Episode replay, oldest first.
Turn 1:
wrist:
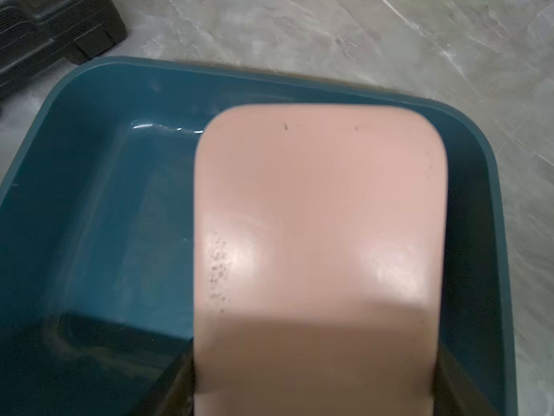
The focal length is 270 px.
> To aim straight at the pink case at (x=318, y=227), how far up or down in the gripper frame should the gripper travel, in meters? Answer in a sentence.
In the end effector frame, the vertical misalignment between the approach axis and the pink case at (x=318, y=227) is 0.048 m up.
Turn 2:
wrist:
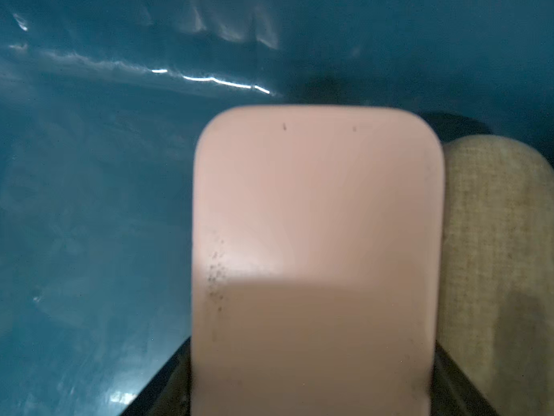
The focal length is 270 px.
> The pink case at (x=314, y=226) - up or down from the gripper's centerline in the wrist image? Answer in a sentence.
In the wrist camera frame, the gripper points at the pink case at (x=314, y=226) by going up.
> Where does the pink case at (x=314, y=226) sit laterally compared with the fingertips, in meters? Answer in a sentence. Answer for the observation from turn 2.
To line the gripper up with the pink case at (x=314, y=226), it needs to move 0.005 m right.
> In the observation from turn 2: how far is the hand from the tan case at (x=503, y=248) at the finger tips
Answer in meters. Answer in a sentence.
Distance from the claw tips to the tan case at (x=503, y=248) is estimated at 0.084 m.
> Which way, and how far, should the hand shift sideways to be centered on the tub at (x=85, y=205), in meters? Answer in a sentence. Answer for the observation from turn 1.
The TCP must translate sideways to align with the tub at (x=85, y=205), by 0.192 m left.
